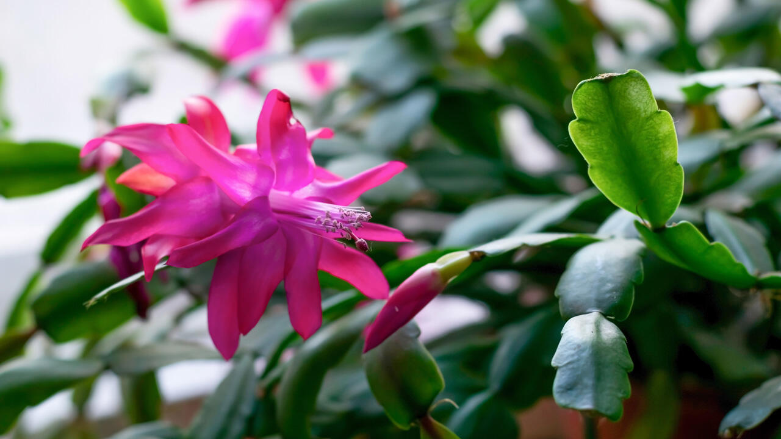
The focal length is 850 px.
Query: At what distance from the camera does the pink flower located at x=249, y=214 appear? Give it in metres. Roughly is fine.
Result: 0.19 metres.
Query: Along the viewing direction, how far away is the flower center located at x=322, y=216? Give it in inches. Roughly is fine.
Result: 8 inches.
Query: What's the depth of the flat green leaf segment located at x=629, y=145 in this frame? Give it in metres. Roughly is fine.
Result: 0.19 metres.
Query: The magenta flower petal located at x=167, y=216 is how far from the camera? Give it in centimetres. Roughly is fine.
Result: 19 centimetres.
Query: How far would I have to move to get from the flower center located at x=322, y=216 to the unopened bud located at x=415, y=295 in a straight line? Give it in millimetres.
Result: 32 millimetres.
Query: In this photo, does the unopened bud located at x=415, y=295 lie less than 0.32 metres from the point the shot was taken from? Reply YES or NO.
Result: YES.
